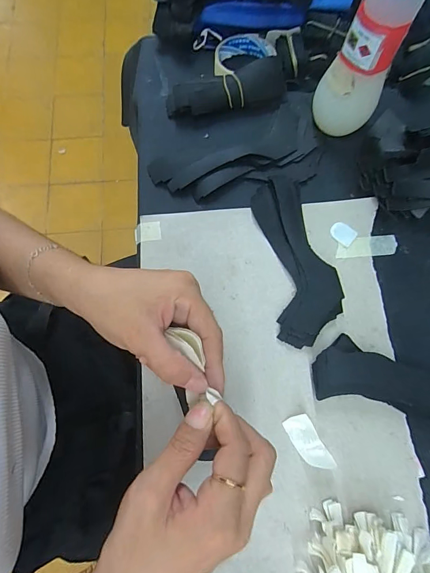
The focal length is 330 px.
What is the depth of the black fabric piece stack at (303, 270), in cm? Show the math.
Opposite edges: (275, 175), (311, 346)
Physical span ≈ 19.7 cm
Span in pixels = √((311 - 275)² + (346 - 175)²) = 175 px
Distance from the camera = focal length · physical span / span in pixels = 330 · 19.7 / 175 = 37.1 cm
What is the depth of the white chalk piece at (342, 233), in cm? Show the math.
Opposite edges: (332, 225), (353, 242)
Physical span ≈ 3.1 cm
Span in pixels = √((353 - 332)² + (242 - 225)²) = 27 px
Distance from the camera = focal length · physical span / span in pixels = 330 · 3.1 / 27 = 37.9 cm
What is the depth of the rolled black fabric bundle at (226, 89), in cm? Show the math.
Opposite edges: (167, 112), (284, 75)
Physical span ≈ 15.6 cm
Span in pixels = √((284 - 167)² + (112 - 75)²) = 123 px
Distance from the camera = focal length · physical span / span in pixels = 330 · 15.6 / 123 = 41.9 cm
